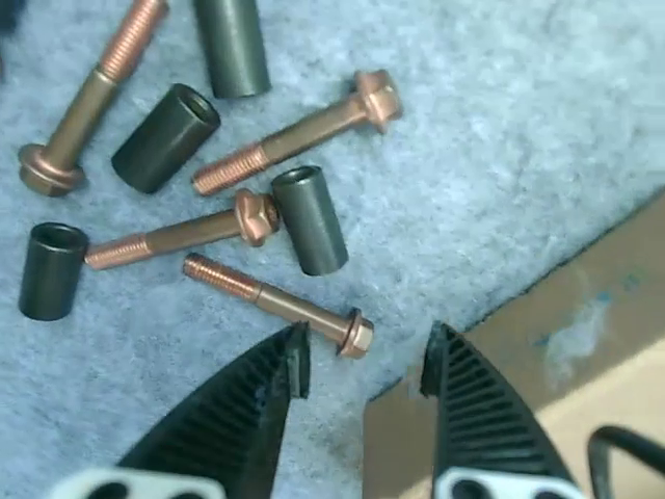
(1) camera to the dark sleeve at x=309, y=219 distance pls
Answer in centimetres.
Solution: about 15.5 cm
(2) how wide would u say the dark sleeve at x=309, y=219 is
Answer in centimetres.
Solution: about 1.7 cm
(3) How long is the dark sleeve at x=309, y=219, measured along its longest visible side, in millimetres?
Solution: about 37 mm
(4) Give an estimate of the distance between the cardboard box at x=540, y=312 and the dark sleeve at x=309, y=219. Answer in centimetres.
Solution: about 8.6 cm
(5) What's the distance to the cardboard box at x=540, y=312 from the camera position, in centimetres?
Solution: about 16.2 cm
